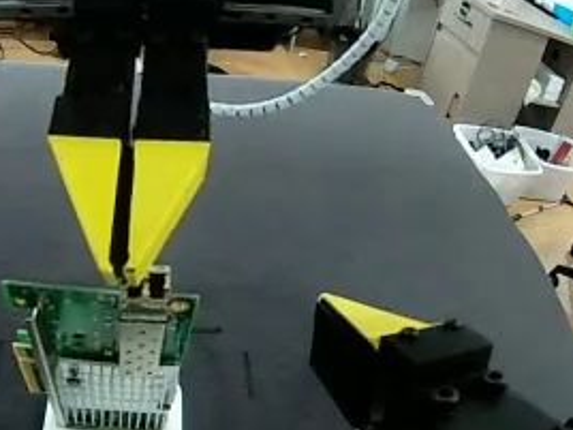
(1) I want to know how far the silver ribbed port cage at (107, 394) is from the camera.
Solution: 0.16 metres
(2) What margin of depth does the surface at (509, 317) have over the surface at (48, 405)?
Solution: 0.15 metres
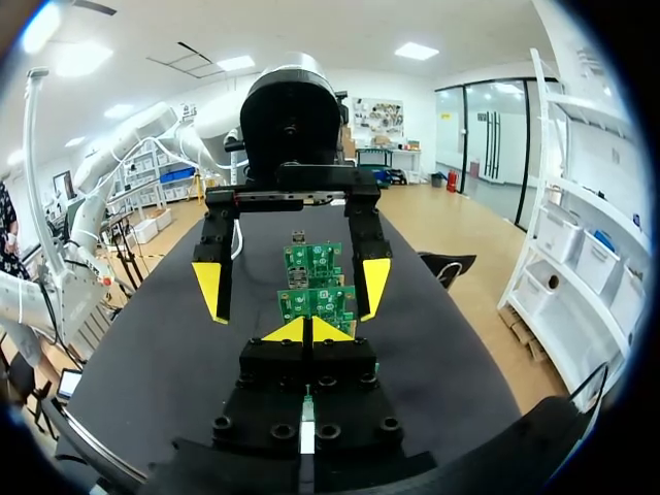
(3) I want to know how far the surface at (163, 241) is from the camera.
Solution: 2.39 metres
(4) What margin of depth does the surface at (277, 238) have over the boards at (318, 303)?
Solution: 0.41 metres
